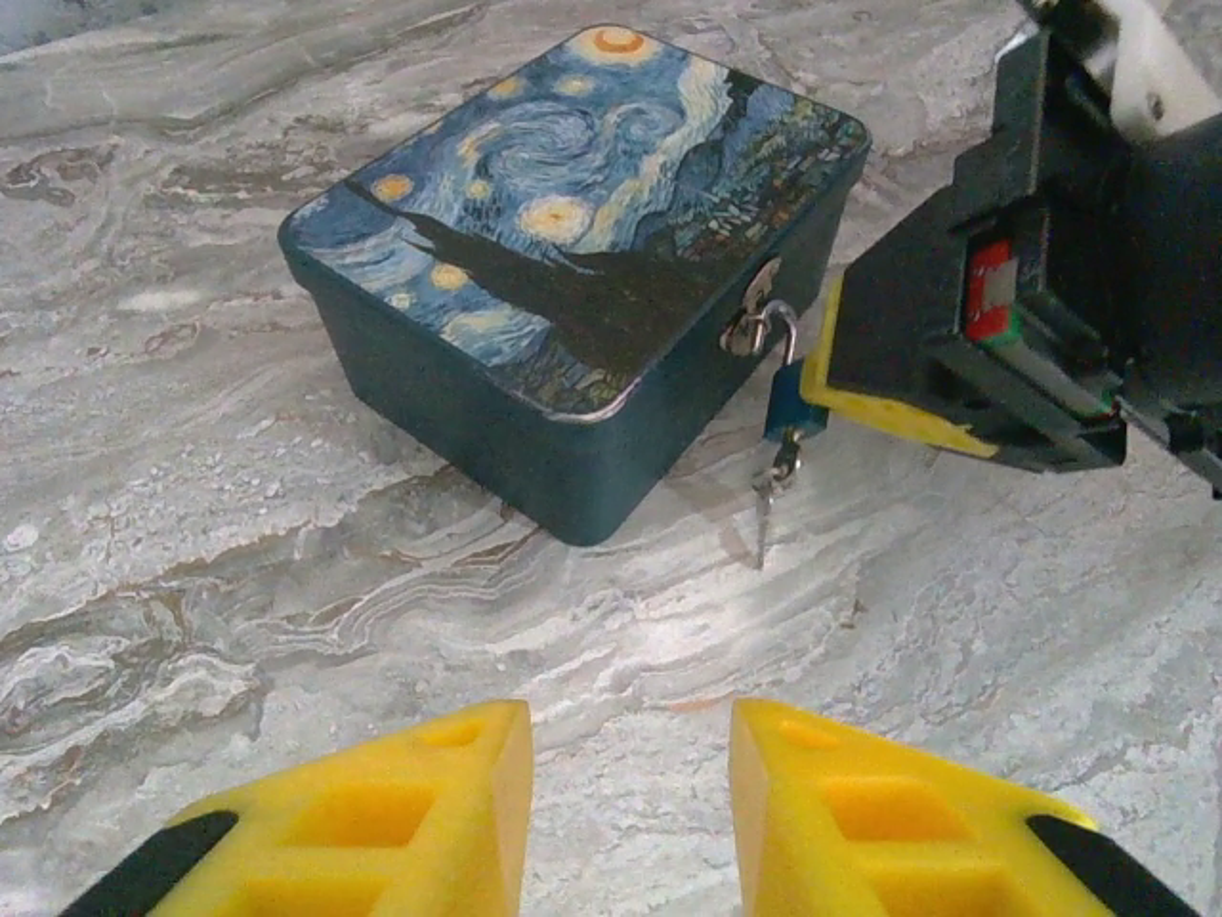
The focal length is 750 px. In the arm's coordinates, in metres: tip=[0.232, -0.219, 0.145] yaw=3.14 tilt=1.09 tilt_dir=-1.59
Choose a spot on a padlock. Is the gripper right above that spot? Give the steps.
Padlock: at (785, 398)
Where the gripper would land: (622, 887)
Offset right in the image ≈ 0.053 m
Offset up in the image ≈ 0.136 m
Image right, in the arm's axes = (cos(yaw), sin(yaw)) = (cos(3.14), sin(3.14)) = (-1.000, 0.002)
Image up, in the arm's axes = (-sin(yaw), cos(yaw)) = (-0.002, -1.000)
Move = offset right × image right + offset up × image up = 0.053 × (-1.000, 0.002) + 0.136 × (-0.002, -1.000) = (-0.053, -0.136) m
Goal = tip + move = (0.232, -0.219) + (-0.053, -0.136) = (0.179, -0.355) m
Length of the move = √((-0.053)² + (-0.136)²) = 0.146 m
Lined up (within 0.02 m)? 0.146 ≥ 0.02, so no
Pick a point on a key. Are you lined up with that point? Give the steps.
Key: at (768, 501)
Where the gripper would land: (622, 887)
Offset right in the image ≈ 0.051 m
Offset up in the image ≈ 0.119 m
Image right, in the arm's axes = (cos(yaw), sin(yaw)) = (cos(3.14), sin(3.14)) = (-1.000, 0.002)
Image up, in the arm's axes = (-sin(yaw), cos(yaw)) = (-0.002, -1.000)
Move = offset right × image right + offset up × image up = 0.051 × (-1.000, 0.002) + 0.119 × (-0.002, -1.000) = (-0.051, -0.119) m
Goal = tip + move = (0.232, -0.219) + (-0.051, -0.119) = (0.181, -0.338) m
Length of the move = √((-0.051)² + (-0.119)²) = 0.129 m
Lined up (within 0.02 m)? 0.129 ≥ 0.02, so no
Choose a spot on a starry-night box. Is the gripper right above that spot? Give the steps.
Starry-night box: at (573, 249)
Where the gripper would land: (622, 887)
Offset right in the image ≈ -0.015 m
Offset up in the image ≈ 0.160 m
Image right, in the arm's axes = (cos(yaw), sin(yaw)) = (cos(3.14), sin(3.14)) = (-1.000, 0.002)
Image up, in the arm's axes = (-sin(yaw), cos(yaw)) = (-0.002, -1.000)
Move = offset right × image right + offset up × image up = -0.015 × (-1.000, 0.002) + 0.160 × (-0.002, -1.000) = (0.015, -0.160) m
Goal = tip + move = (0.232, -0.219) + (0.015, -0.160) = (0.247, -0.379) m
Length of the move = √(0.015² + (-0.160)²) = 0.161 m
Lined up (within 0.02 m)? 0.161 ≥ 0.02, so no
